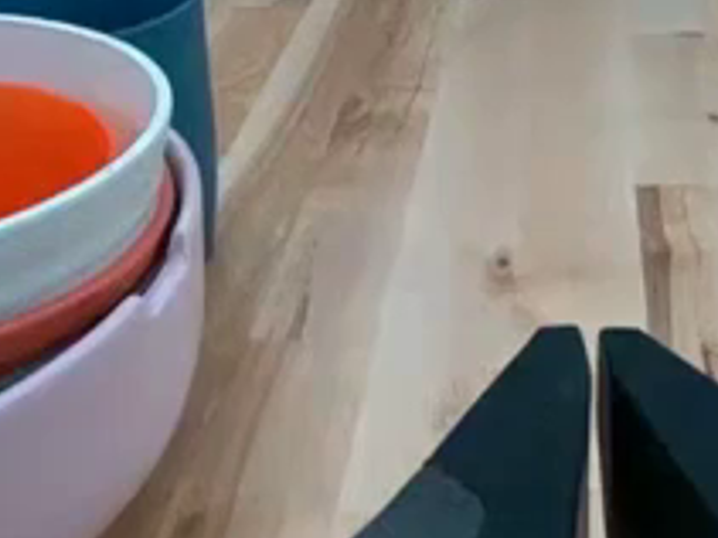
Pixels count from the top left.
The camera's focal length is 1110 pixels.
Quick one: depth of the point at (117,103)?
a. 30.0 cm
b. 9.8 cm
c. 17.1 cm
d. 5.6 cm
a.
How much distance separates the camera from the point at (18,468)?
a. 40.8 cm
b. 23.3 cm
b.
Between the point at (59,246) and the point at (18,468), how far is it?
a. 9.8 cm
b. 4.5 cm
b.
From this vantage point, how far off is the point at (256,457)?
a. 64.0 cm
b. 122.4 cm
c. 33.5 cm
c.
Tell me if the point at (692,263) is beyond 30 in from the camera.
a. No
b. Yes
a.
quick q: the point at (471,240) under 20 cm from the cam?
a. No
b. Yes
a.
